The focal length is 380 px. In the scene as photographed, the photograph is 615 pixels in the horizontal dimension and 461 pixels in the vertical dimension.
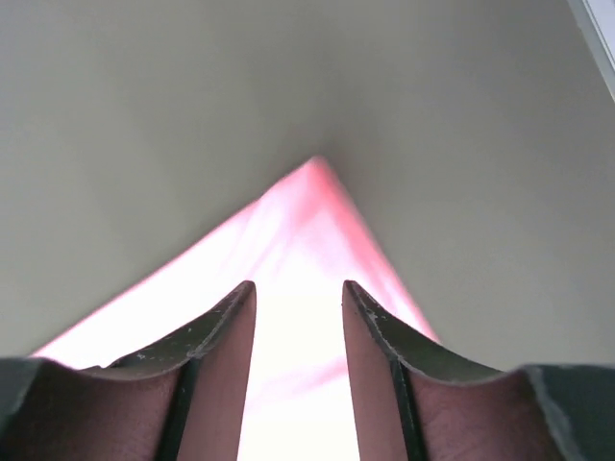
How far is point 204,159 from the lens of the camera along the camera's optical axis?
208mm

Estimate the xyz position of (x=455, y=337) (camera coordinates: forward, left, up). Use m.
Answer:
(0.198, -0.079, -0.055)

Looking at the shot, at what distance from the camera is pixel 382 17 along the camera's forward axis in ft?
0.563

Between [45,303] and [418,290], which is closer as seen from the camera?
[418,290]

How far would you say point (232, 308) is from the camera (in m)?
0.106

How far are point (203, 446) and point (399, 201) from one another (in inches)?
5.79

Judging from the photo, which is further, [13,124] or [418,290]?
[13,124]

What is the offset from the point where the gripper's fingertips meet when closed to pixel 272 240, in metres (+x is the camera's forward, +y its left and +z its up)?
(0.057, 0.015, 0.016)

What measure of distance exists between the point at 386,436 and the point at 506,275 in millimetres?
145

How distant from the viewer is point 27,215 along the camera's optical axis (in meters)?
0.245

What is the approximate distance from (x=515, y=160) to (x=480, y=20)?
0.064 metres

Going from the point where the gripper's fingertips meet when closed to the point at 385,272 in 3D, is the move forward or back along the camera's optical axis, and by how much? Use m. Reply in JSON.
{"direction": "forward", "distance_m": 0.046}

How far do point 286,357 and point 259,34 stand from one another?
6.93 inches

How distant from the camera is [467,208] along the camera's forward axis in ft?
0.598

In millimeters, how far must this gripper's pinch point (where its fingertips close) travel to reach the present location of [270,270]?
64

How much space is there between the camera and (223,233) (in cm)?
21.1

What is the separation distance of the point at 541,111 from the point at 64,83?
253mm

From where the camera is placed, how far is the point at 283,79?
188mm

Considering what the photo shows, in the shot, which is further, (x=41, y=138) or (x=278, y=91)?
(x=41, y=138)

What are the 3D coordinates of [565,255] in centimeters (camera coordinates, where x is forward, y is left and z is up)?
(17.7, -12.3, -1.1)

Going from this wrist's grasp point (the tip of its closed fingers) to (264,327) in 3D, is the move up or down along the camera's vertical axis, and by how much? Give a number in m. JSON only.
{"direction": "down", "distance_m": 0.035}

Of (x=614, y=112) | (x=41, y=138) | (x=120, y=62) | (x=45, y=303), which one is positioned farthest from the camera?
(x=45, y=303)

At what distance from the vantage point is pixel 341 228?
0.194m

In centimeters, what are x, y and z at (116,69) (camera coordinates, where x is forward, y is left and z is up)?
(20.7, 10.6, 9.1)

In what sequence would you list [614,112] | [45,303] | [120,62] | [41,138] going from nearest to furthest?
[614,112]
[120,62]
[41,138]
[45,303]

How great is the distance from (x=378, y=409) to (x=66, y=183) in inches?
9.32

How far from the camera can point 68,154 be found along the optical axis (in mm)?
227
